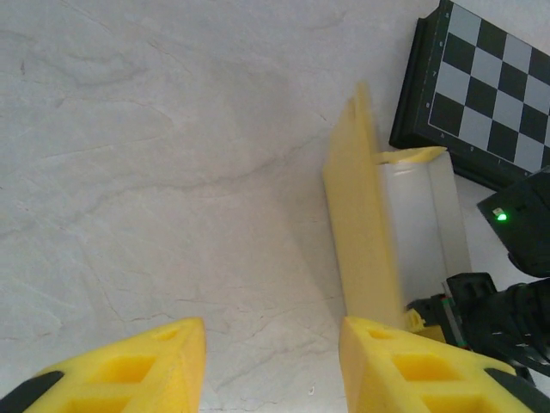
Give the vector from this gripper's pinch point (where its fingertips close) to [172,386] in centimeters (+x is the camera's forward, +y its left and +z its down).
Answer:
(-2.9, 1.9, -0.1)

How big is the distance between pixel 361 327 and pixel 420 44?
16.80 inches

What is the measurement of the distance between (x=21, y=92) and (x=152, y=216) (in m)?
0.16

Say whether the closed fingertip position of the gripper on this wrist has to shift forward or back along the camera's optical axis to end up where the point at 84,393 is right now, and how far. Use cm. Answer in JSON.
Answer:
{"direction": "back", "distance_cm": 3.5}

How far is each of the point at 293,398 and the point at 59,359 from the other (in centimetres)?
21.2

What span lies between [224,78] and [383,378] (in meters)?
0.34

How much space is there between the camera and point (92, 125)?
309 millimetres

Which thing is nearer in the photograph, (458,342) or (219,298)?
(458,342)

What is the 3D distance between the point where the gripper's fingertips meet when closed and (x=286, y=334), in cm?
25.5

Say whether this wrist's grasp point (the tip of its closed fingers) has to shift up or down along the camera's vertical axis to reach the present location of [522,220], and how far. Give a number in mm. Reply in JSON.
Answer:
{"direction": "up", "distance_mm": 27}

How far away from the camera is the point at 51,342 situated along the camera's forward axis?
0.28m

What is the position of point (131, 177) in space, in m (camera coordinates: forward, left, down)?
(0.312, 0.129, -0.028)

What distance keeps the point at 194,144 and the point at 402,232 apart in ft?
0.81

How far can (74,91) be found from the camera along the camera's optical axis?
30.9 centimetres

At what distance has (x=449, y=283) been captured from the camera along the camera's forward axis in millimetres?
289

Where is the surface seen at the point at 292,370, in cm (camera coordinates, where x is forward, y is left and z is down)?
(32.8, -2.2, 15.9)

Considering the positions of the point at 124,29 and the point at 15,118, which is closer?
the point at 15,118

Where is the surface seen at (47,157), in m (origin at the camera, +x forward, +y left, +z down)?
(0.296, 0.197, -0.045)

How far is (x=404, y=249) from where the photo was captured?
0.38 metres

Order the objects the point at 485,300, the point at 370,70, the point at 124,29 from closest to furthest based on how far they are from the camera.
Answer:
the point at 485,300, the point at 124,29, the point at 370,70

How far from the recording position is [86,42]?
1.042ft

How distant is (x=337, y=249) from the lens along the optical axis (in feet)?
1.15

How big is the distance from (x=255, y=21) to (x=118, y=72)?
0.511 feet

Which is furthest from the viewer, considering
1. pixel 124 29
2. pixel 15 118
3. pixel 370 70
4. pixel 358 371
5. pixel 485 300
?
pixel 370 70

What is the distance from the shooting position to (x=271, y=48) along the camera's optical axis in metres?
0.37

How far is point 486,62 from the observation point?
1.284 ft

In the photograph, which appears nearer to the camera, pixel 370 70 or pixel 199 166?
pixel 199 166
